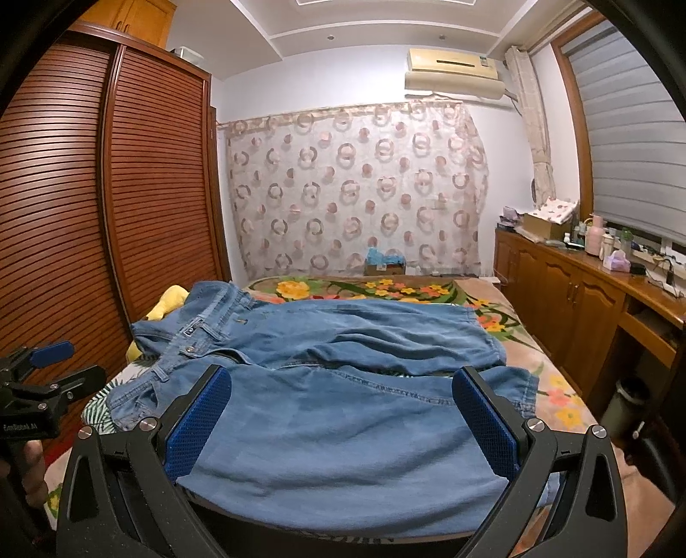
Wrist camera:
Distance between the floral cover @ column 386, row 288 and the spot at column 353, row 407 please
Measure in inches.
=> 43.7
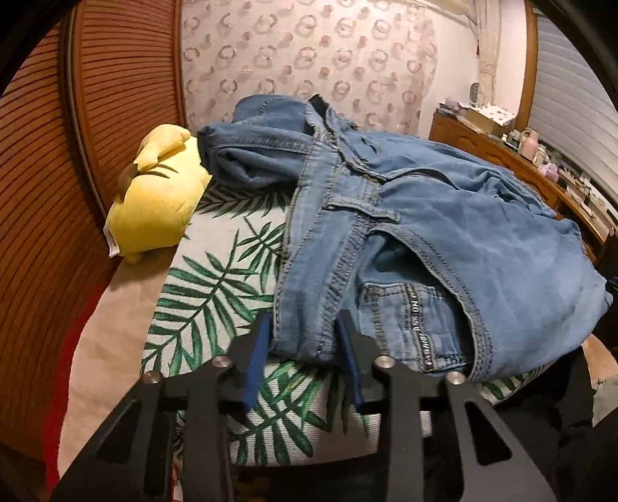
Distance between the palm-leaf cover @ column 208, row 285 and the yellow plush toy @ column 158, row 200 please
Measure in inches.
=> 12.3
